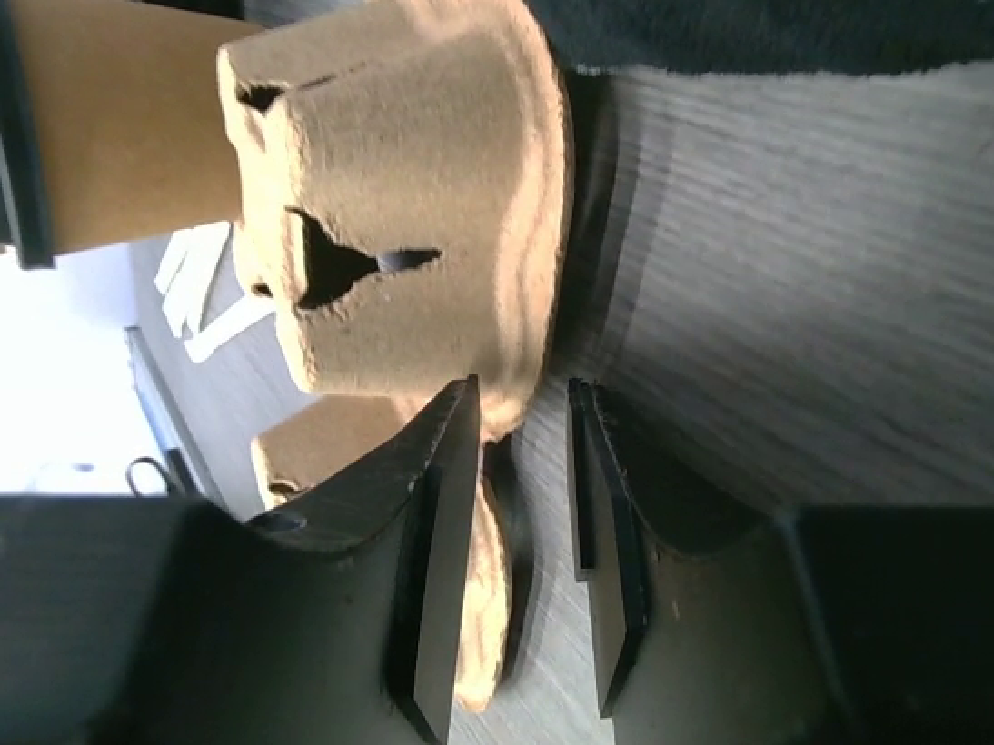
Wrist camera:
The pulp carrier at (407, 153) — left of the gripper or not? yep
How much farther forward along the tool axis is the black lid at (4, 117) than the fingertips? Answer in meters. 0.070
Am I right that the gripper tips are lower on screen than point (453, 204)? yep
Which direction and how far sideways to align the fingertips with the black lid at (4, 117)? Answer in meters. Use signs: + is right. -0.132
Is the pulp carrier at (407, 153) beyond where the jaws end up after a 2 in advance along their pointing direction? nope
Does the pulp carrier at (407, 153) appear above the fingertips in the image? yep
